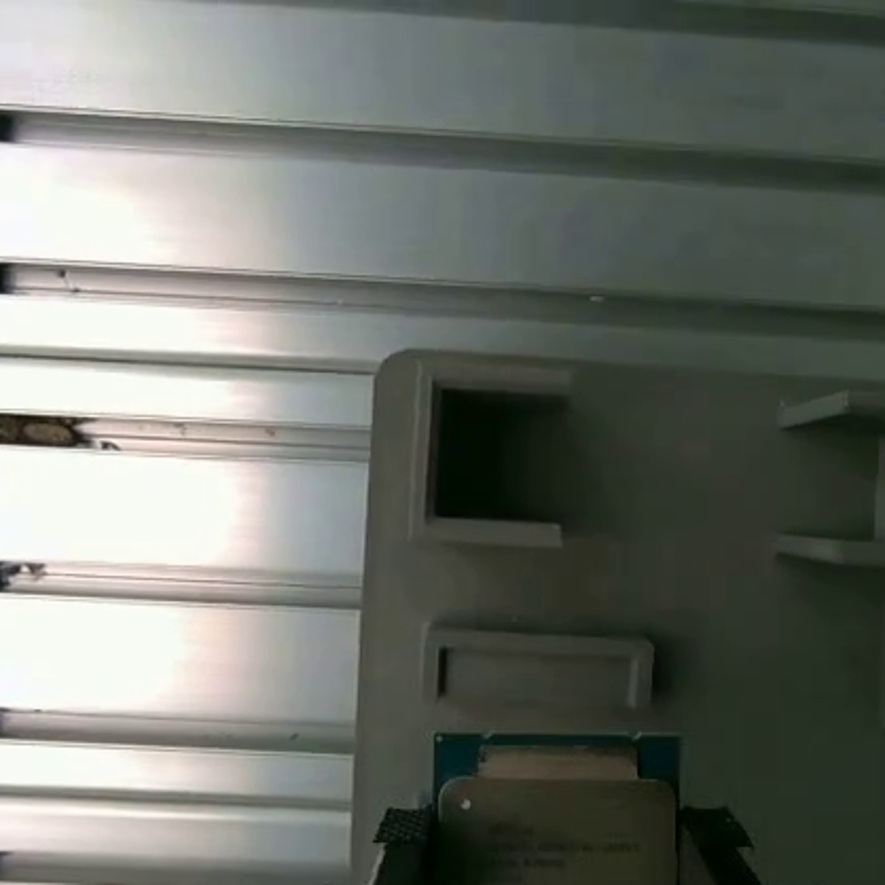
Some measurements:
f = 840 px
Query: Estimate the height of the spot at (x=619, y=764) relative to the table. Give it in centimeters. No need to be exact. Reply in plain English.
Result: Its height is 8 cm.
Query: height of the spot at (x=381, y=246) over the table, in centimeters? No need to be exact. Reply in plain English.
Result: It's 0 cm up.
